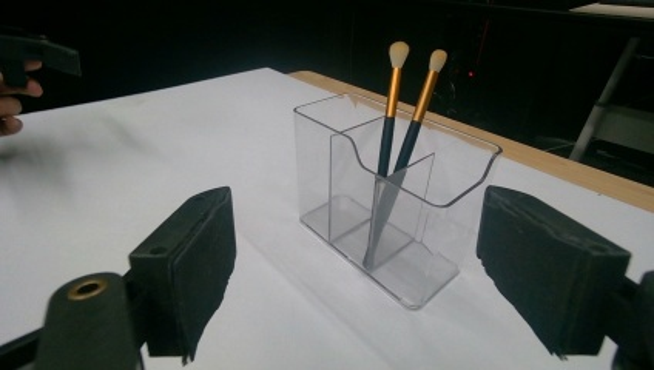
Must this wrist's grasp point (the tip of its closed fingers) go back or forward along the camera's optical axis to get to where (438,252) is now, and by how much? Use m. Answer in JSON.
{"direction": "forward", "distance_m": 0.080}

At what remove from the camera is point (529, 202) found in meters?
0.080

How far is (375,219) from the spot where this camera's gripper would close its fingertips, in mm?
101

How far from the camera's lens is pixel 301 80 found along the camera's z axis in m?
0.631

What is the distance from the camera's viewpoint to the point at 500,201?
0.276 feet

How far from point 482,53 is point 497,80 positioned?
189mm

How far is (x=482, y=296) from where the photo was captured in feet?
0.753

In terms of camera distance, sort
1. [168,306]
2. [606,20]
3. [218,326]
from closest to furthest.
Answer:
[168,306], [218,326], [606,20]

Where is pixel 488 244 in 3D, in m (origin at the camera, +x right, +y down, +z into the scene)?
(0.043, 0.016, 0.089)

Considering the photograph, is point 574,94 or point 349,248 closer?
point 349,248

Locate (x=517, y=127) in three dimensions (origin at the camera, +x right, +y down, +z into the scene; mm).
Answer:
(931, -281, 1625)

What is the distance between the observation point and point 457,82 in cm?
187.6

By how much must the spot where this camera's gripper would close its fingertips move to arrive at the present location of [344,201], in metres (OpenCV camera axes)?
(0.004, 0.005, 0.116)

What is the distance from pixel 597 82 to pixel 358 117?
1926 mm

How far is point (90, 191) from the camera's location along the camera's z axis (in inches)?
12.79

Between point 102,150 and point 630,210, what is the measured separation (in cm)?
56.0

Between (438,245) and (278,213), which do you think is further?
(278,213)

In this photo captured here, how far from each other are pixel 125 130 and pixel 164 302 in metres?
0.453

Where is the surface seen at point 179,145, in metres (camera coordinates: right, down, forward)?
(-0.179, -0.048, 0.407)

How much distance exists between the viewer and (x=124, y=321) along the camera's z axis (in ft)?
0.163

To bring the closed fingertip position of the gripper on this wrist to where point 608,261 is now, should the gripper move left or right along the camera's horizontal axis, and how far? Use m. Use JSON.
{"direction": "right", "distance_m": 0.041}

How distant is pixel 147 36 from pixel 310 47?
2.215ft

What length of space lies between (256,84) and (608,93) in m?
1.368

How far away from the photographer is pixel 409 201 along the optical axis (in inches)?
7.14

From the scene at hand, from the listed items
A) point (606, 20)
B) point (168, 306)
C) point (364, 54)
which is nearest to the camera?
point (168, 306)

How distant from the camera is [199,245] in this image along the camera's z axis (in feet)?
0.231
